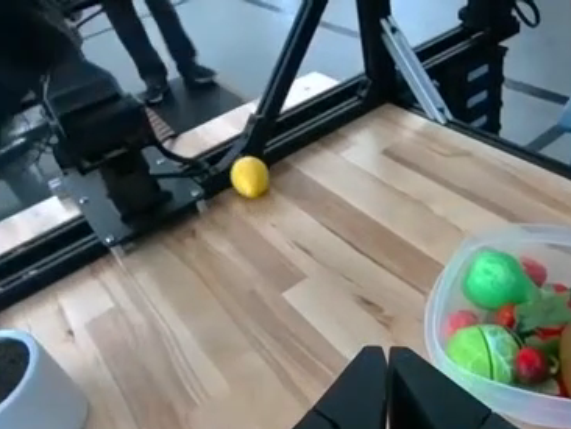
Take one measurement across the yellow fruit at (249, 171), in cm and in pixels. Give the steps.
Actual span ≈ 4.9 cm
Edge pixels: (249, 156), (249, 197)
Span in pixels = 197 - 156 = 41 px
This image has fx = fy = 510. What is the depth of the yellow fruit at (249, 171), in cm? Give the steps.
Distance from the camera = focal length × actual span / span in pixels = 510 × 4.9 / 41 = 61.0 cm
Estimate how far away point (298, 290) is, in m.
0.496
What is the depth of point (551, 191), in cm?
54.1
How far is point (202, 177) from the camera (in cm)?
62.9
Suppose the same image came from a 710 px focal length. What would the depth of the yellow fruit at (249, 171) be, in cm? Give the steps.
Distance from the camera = focal length × actual span / span in pixels = 710 × 4.9 / 41 = 84.9 cm
